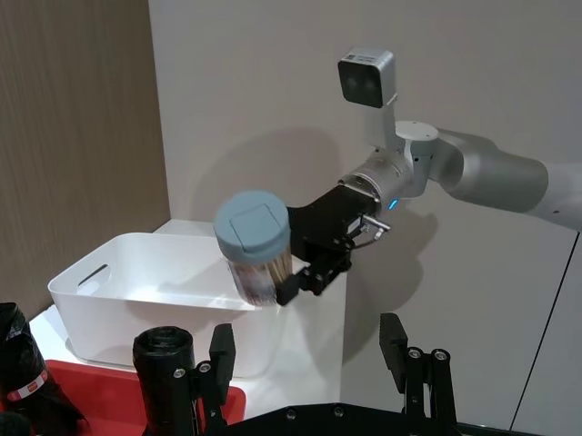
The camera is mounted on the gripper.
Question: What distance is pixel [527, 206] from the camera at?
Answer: 0.405 m.

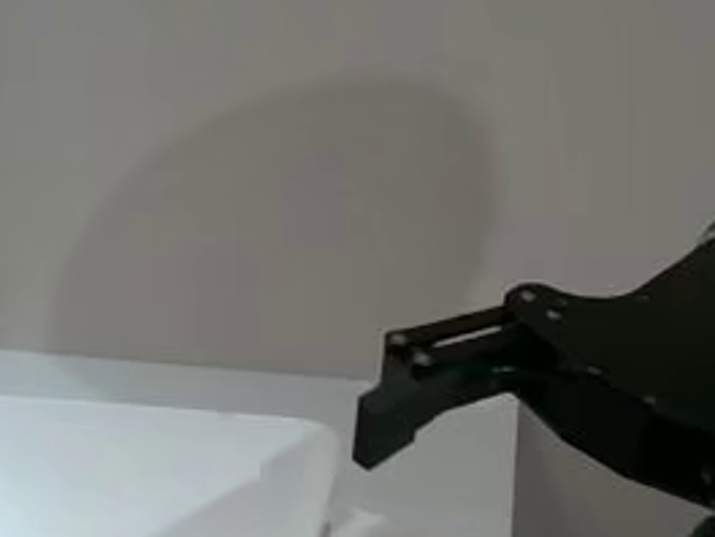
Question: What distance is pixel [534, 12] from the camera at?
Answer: 0.834 m.

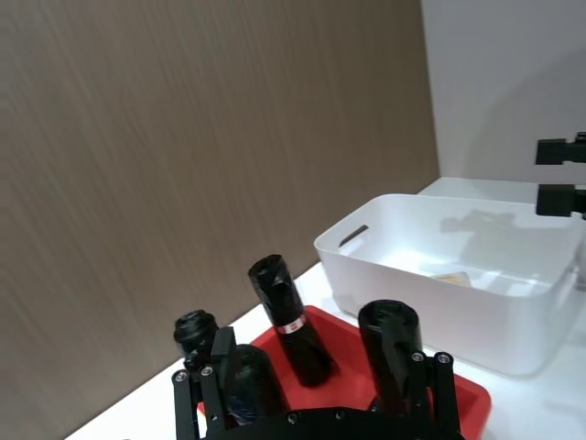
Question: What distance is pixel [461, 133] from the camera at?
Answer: 0.830 m.

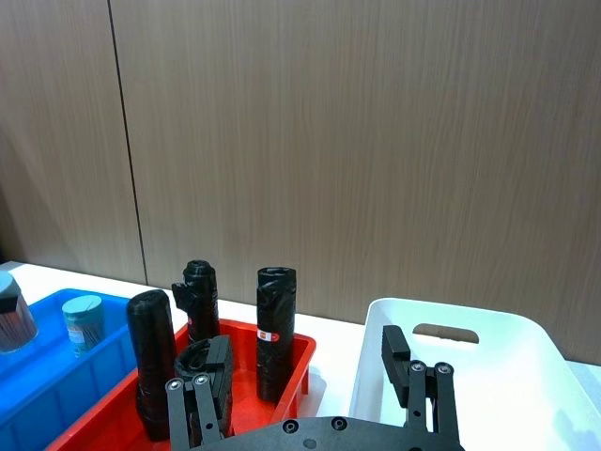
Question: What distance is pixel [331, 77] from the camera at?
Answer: 0.520 m.

